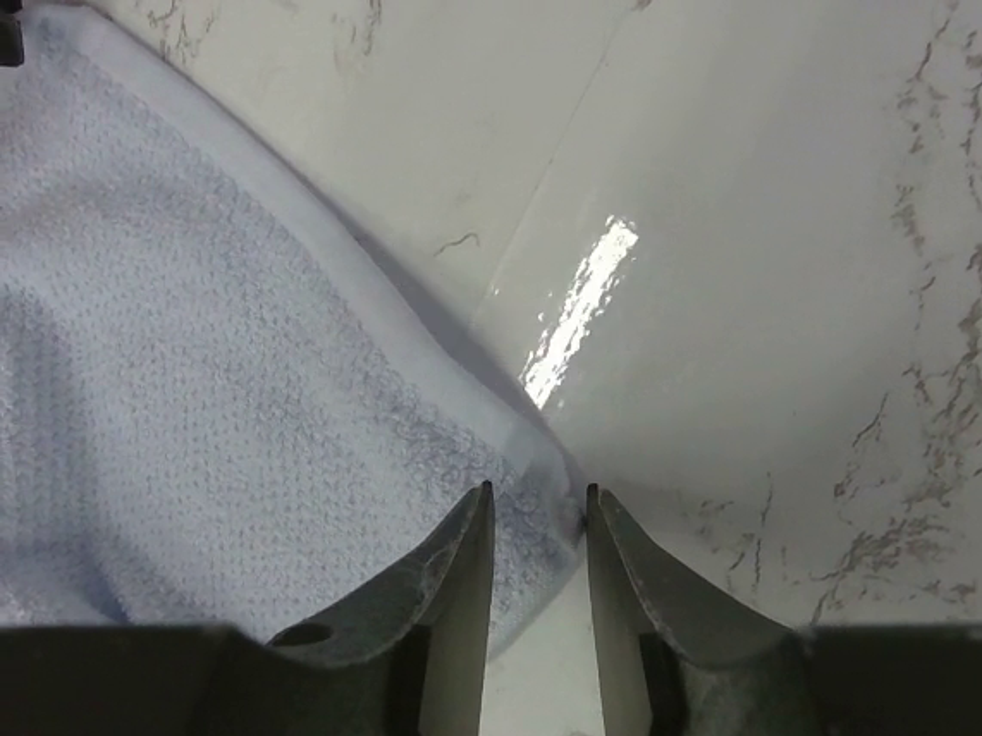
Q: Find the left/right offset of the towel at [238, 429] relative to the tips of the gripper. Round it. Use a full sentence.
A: Centering the tool tip on the towel at [238, 429] calls for a sideways translation of 9 cm left.
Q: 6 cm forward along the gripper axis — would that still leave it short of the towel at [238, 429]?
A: nope
